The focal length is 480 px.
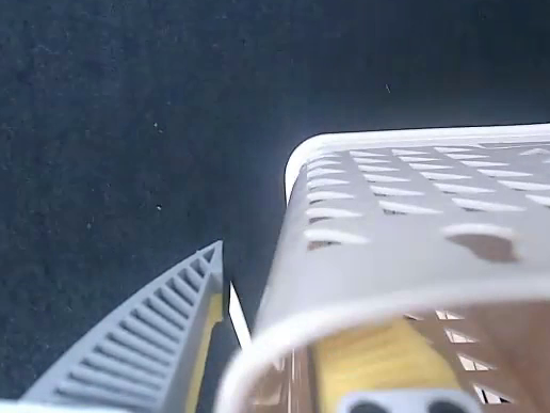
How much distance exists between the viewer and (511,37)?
19.6cm

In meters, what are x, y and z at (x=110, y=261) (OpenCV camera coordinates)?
(-0.072, 0.024, 0.214)

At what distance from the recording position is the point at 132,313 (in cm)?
10.4

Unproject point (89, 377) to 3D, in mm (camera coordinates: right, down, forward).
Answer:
(-32, 30, 86)

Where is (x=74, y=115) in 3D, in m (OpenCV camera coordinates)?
(-0.085, -0.038, 0.205)

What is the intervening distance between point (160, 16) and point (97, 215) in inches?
3.47

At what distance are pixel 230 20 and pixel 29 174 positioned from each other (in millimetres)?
108

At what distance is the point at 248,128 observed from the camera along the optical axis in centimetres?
20.4

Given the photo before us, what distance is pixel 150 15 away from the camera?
0.648 feet

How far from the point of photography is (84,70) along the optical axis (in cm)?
20.2

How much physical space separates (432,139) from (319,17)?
0.226ft

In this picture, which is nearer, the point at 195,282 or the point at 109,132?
the point at 195,282

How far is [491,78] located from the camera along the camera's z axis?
0.199m

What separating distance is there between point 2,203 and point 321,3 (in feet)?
0.525

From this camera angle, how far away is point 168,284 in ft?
0.382

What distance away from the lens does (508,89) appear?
199 mm

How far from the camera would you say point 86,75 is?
20.2 cm

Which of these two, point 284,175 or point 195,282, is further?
point 284,175

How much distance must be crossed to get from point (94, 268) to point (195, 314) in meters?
0.125

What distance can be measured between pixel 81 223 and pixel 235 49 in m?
0.100
